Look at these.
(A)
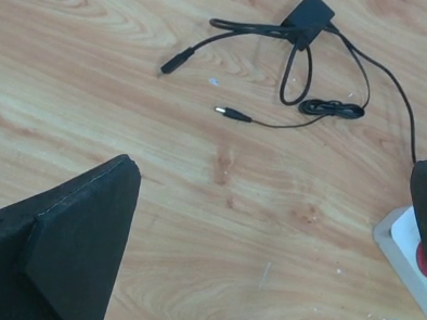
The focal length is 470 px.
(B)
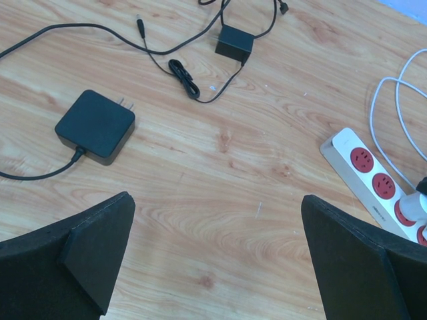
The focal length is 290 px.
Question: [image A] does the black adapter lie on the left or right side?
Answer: right

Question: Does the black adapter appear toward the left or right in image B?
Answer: left

